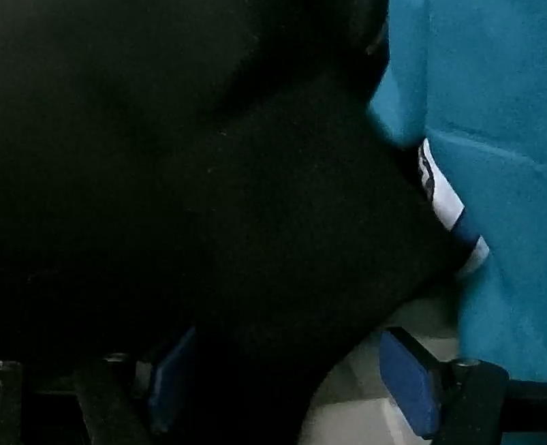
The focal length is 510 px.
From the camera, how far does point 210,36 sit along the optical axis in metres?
0.244

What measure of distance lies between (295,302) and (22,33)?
0.685ft

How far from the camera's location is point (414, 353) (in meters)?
0.108

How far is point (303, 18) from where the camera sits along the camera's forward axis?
10.19 inches

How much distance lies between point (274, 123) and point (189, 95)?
0.042m

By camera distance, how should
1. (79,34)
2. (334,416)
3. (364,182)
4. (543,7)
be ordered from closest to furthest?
1. (543,7)
2. (334,416)
3. (364,182)
4. (79,34)

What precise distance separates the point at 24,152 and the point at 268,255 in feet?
0.393

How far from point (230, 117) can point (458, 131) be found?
0.337ft

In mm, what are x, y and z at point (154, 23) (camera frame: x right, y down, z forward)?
(-64, -105, 250)

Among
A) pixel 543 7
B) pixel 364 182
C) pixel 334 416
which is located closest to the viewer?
pixel 543 7

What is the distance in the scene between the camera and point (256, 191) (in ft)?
0.662

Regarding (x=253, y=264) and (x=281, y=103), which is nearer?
(x=253, y=264)

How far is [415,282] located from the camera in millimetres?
190

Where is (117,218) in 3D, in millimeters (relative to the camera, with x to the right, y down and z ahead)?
(-62, -1, 195)

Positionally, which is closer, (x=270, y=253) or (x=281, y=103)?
(x=270, y=253)

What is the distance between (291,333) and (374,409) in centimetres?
4.4

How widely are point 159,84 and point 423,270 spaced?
5.68 inches

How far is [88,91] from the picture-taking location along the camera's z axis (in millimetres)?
225

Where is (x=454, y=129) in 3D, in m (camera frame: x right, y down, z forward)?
(0.060, -0.031, 0.161)

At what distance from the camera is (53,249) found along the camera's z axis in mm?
188

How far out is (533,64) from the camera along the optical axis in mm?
110

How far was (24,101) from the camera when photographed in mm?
221
